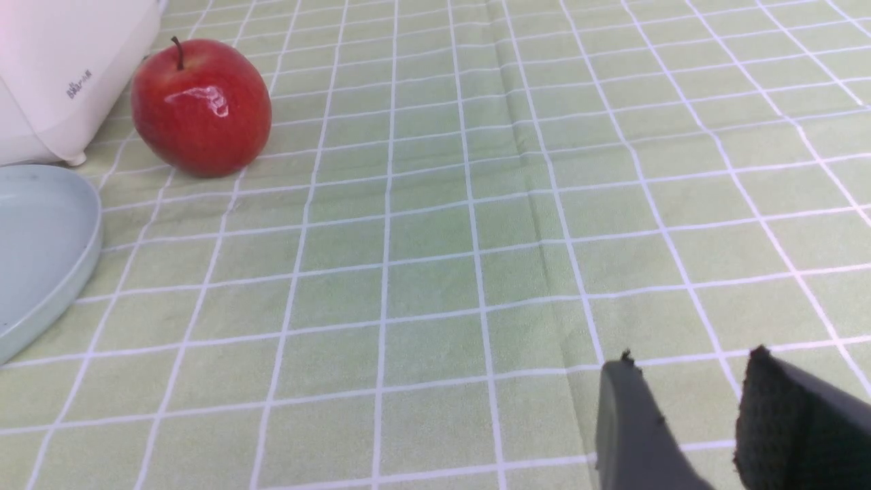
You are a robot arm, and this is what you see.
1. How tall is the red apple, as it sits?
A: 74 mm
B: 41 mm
A
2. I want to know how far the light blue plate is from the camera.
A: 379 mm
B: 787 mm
A
